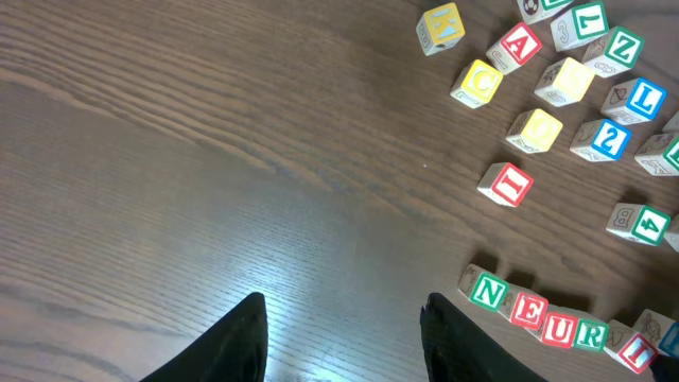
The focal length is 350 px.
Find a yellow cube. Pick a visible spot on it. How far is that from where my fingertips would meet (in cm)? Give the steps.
Where the fingertips would meet: at (338, 313), depth ≈ 9.5 cm
Yellow cube: at (536, 127), depth ≈ 30.9 cm
Ahead = object depth - fingertip depth = 30.9 - 9.5 = 21.4 cm
Right of the fingertips ≈ 17.6 cm
Down from the fingertips ≈ -9.1 cm
Straight-line distance = sqrt(ahead^2 + right^2 + down^2) = sqrt(21.4^2 + 17.6^2 + (-9.1)^2) = 29.2 cm
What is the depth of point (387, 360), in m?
0.346
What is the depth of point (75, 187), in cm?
32.8
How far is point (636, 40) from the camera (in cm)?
30.8
